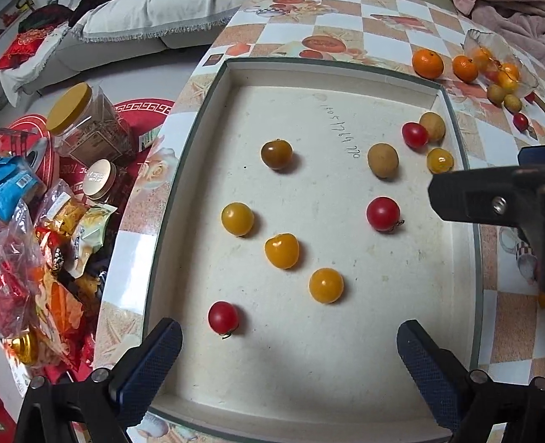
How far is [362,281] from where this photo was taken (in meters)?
0.16

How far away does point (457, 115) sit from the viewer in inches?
8.34

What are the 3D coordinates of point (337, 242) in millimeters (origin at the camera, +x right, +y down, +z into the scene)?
(44, 14, 172)

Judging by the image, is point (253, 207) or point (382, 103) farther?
point (382, 103)

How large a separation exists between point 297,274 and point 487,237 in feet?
0.56

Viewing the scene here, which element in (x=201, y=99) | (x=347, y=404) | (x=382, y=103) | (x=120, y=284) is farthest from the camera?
(x=201, y=99)

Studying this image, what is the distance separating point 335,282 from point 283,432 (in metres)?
0.10

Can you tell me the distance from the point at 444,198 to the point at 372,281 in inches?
3.72

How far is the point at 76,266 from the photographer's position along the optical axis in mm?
301

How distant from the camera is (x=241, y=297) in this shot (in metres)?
0.17

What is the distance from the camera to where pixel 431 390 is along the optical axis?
0.06 m

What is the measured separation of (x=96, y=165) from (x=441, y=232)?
512mm

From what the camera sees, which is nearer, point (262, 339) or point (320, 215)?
point (262, 339)

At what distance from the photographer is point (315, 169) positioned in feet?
0.64

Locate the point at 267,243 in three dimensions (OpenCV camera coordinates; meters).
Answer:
(-0.003, 0.014, 0.161)

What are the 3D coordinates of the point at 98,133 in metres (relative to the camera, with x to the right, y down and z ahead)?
(-0.310, -0.163, 0.366)

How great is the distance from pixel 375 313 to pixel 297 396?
77mm

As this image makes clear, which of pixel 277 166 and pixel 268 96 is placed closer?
pixel 277 166

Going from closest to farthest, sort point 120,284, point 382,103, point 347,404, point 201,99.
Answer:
point 347,404 < point 120,284 < point 382,103 < point 201,99

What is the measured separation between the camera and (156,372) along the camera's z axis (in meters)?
0.08

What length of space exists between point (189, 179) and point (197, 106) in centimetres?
10.3

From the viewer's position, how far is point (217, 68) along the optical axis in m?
0.26

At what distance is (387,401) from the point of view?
13.1cm
